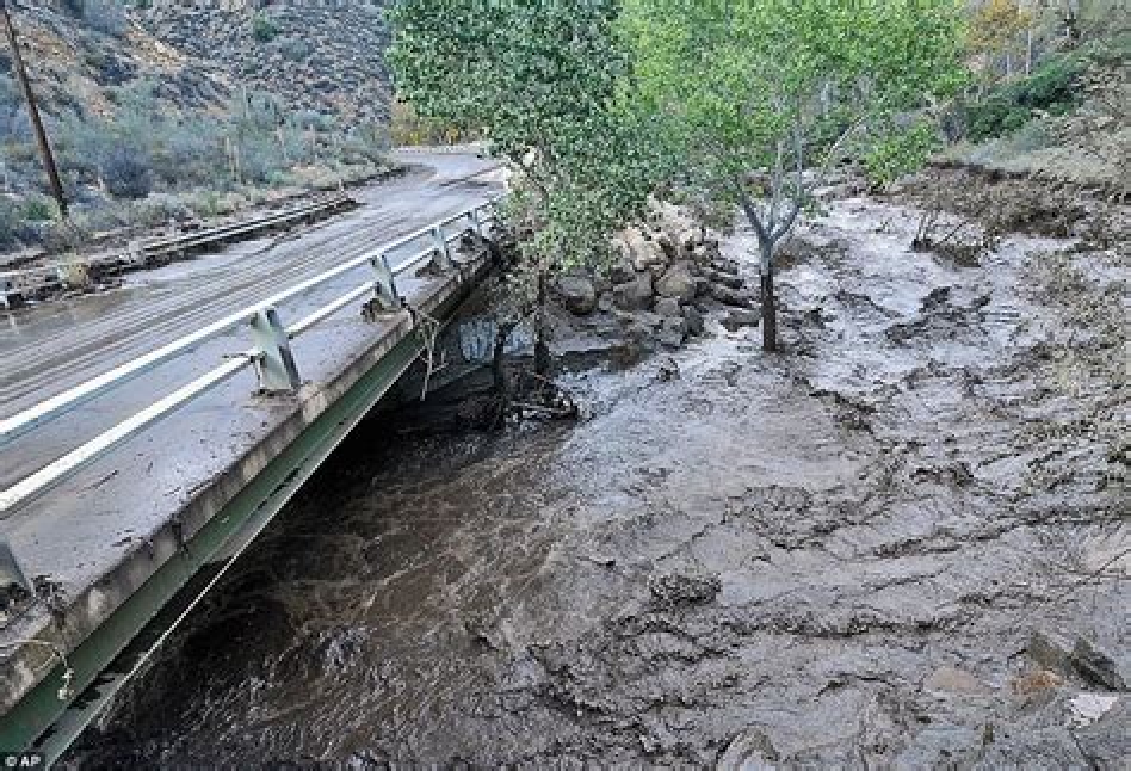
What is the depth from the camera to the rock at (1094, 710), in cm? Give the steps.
Edge pixels: (1068, 721), (1120, 697)
Real span across the line of sight ≈ 40.2 cm
Span in pixels = √((1120 − 1068)² + (721 − 697)²) = 57 px
Focal length ≈ 790 px
Distance from the camera = focal length × real span ÷ span in pixels = 790 × 40.2 ÷ 57 = 557.2 cm
